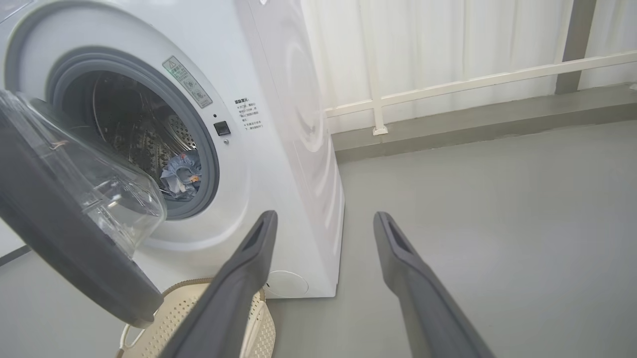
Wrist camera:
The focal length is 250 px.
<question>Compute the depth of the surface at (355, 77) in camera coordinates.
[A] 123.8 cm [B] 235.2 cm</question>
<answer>[A]</answer>
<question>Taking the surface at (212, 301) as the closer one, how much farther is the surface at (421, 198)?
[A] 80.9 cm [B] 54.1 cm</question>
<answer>[A]</answer>
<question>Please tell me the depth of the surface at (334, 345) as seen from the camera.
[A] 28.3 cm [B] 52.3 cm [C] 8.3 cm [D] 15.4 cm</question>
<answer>[B]</answer>
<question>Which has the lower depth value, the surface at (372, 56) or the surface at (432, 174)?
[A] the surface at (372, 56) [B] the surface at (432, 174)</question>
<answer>[B]</answer>
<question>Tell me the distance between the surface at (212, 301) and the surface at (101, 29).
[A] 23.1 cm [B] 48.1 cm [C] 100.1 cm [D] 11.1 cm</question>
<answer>[B]</answer>
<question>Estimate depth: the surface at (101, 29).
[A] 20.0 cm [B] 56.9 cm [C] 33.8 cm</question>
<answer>[C]</answer>
